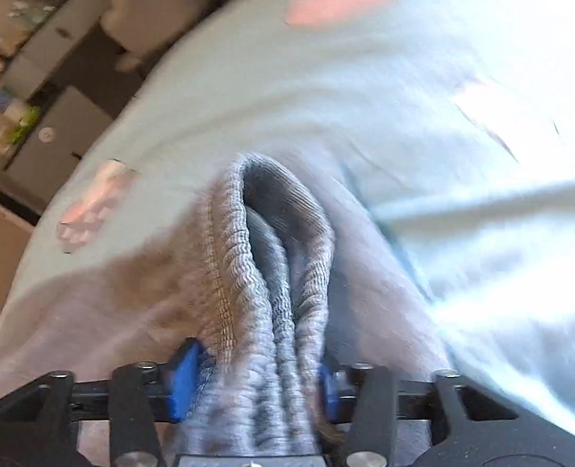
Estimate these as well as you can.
Q: From the camera, how far is pixel [415, 303]? [cm]
A: 13.7 cm
Q: Report the depth value at pixel [460, 14]. [cm]
A: 28.7 cm
Q: Please give distance of pixel [415, 303] from pixel [499, 373]. [cm]
A: 5.5 cm
Q: What is the distance between the camera and pixel [143, 170]? [cm]
A: 42.3 cm
Q: What is the depth value of pixel [223, 102]? [cm]
A: 40.2 cm
Q: Pixel [499, 293] from pixel [14, 213], distance? [cm]
A: 168.0 cm
